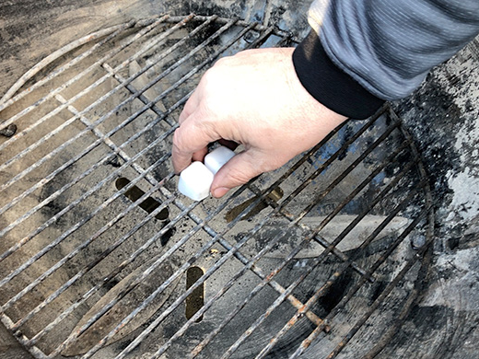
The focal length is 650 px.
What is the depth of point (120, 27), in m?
0.743
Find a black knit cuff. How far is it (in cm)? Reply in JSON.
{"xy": [332, 81], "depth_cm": 46.6}
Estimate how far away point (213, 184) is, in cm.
55.9
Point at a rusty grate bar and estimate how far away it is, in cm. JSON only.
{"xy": [240, 243], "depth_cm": 62.6}
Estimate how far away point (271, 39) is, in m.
0.744
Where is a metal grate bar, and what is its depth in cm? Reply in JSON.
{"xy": [247, 210], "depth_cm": 62.8}
